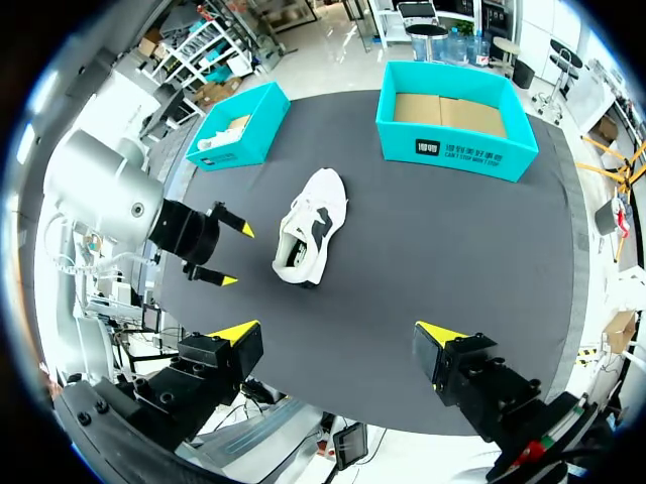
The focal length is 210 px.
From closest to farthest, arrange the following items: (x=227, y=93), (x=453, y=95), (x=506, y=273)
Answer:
(x=506, y=273) → (x=453, y=95) → (x=227, y=93)

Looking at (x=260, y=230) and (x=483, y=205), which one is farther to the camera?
(x=260, y=230)

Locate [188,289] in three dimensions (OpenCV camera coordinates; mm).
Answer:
(-576, 160, 649)

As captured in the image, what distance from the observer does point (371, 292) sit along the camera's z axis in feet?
1.48

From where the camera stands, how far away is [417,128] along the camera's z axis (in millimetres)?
361

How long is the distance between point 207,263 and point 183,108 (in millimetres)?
3805

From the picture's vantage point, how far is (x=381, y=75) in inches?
63.67

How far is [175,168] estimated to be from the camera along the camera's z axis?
1.02m

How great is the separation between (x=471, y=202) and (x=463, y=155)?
0.11 metres

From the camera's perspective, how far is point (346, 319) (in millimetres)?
456

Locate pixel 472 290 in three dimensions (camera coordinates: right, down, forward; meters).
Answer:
(0.286, 0.092, 0.383)

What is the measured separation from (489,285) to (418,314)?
17.3cm

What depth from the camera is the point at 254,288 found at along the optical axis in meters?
0.55

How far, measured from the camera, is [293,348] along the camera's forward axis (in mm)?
478

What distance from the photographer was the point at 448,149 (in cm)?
39.1

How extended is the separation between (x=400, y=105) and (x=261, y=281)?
0.67m

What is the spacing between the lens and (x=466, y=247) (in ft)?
1.33

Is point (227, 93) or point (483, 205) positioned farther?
point (227, 93)

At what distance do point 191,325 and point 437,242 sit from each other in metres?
0.84

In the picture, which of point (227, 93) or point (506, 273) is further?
point (227, 93)

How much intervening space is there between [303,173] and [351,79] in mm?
1956

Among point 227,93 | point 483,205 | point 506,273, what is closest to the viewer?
point 506,273

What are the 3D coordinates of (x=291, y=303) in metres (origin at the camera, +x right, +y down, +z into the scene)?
(-0.119, 0.136, 0.505)
